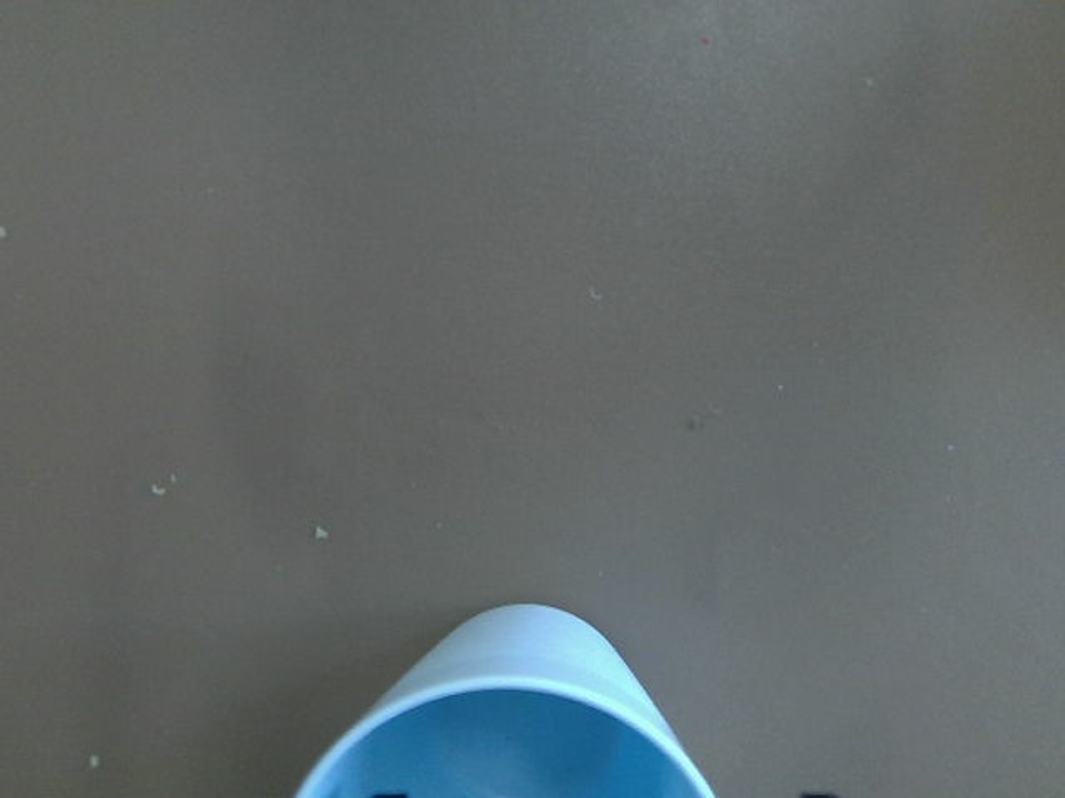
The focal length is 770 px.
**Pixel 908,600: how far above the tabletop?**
It's 0.0cm up.

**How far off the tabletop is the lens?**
The camera is at 20.8cm.

